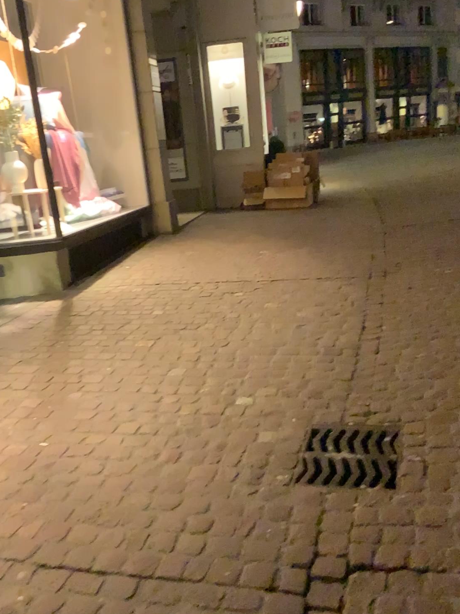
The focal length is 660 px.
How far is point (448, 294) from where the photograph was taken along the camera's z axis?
4325 millimetres

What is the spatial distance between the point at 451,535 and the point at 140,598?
0.95m

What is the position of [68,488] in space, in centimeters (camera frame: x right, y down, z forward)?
(-62, 69, 250)

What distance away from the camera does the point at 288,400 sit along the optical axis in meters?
3.09

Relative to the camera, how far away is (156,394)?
3.27m

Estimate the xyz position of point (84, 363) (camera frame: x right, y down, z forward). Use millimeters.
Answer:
(-830, 321, 3762)

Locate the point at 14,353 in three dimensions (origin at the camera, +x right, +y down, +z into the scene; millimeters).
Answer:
(-1305, 285, 4005)

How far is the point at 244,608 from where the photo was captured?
183 cm

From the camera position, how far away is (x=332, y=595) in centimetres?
185

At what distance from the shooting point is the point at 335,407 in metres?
2.99

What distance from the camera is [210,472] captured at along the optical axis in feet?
8.33

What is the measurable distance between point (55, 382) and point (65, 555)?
1.52m

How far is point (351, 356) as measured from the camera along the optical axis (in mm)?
3521

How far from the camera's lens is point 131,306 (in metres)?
4.75

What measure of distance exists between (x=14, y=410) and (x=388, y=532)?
1.95 metres

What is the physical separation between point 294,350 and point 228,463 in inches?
47.4
